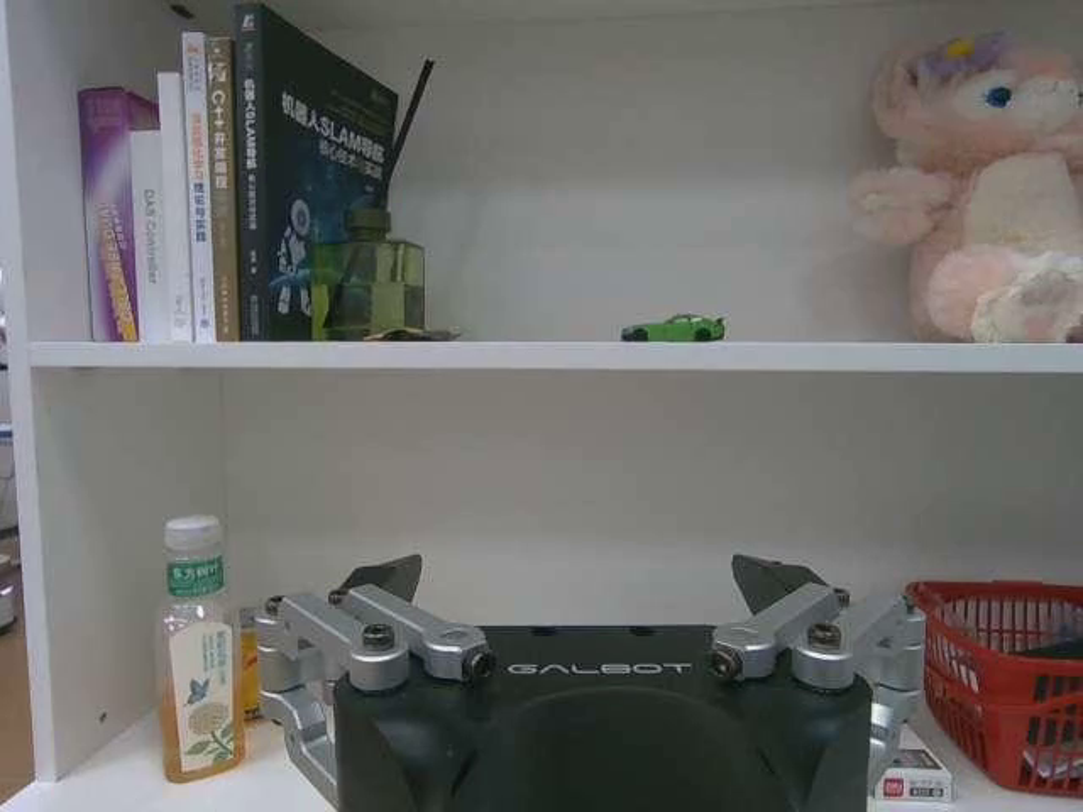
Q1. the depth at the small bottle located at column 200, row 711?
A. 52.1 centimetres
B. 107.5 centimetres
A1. A.

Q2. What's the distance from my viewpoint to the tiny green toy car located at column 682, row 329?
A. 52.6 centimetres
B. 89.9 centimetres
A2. A.

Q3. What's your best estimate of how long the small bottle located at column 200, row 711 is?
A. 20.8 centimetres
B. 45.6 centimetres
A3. A.

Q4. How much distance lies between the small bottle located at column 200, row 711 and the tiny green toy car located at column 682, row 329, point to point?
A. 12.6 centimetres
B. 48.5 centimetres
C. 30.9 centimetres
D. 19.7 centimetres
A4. B.

